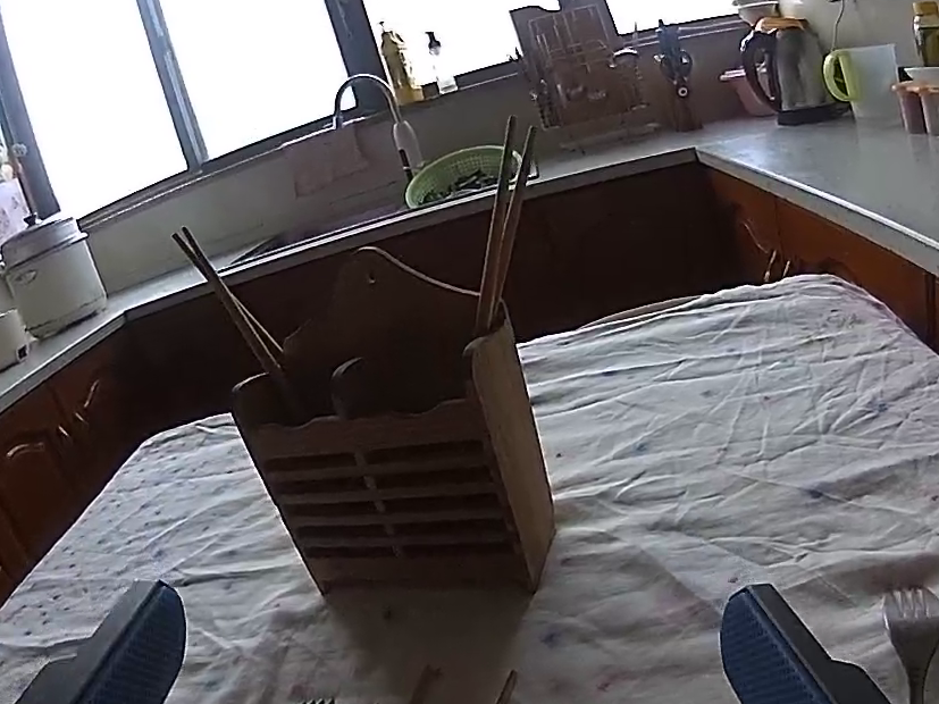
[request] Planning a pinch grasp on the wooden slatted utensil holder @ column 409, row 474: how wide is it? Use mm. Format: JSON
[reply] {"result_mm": 159}
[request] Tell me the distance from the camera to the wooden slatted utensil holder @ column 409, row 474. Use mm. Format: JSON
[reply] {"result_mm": 361}
